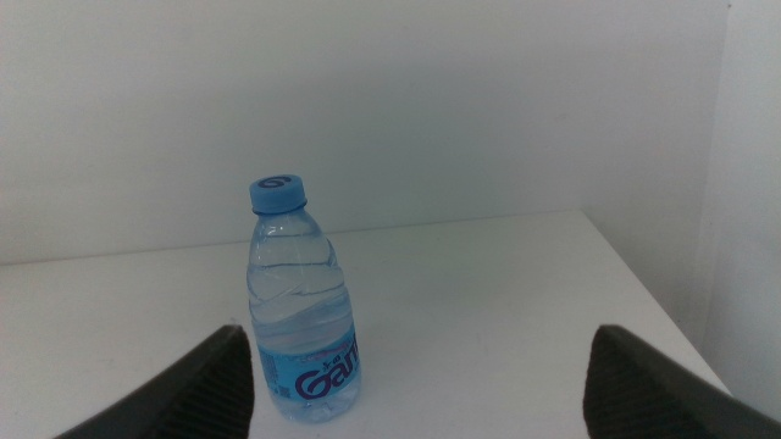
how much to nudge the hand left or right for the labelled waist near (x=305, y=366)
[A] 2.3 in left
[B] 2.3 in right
A
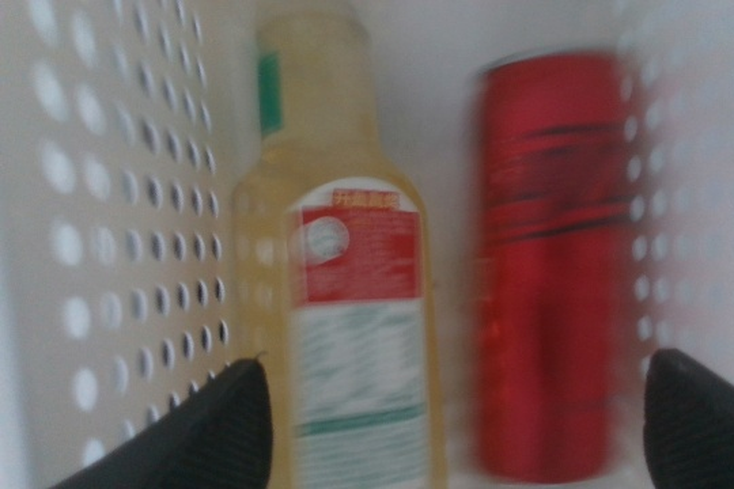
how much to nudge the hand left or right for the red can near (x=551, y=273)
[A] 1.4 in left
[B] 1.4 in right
B
